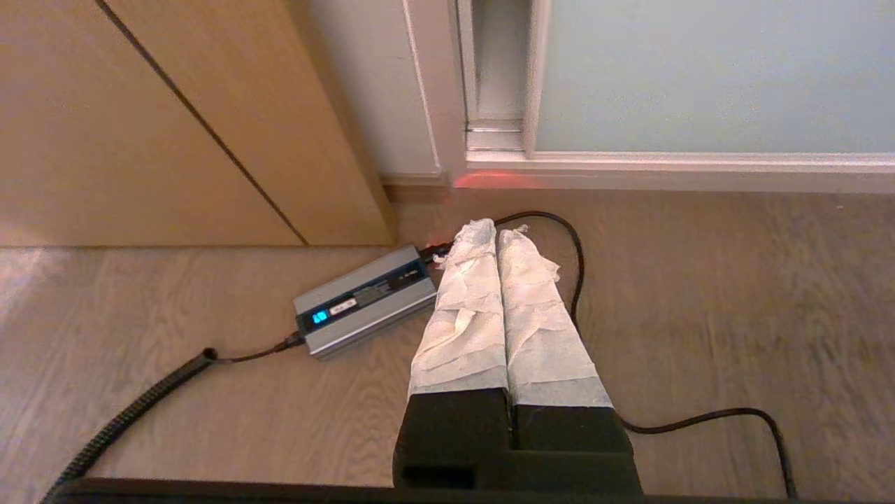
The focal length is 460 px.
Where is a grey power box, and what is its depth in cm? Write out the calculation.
Pixel: (387, 289)
Edges: (300, 331), (427, 272)
Size in the image = sqrt((427 - 300)^2 + (331 - 272)^2) = 140 px
True size ≈ 21.8 cm
Distance = focal length * true size / size in the image = 460 * 21.8 / 140 = 71.6 cm
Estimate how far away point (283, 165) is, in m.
0.589
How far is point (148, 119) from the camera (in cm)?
51.7
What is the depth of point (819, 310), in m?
0.703
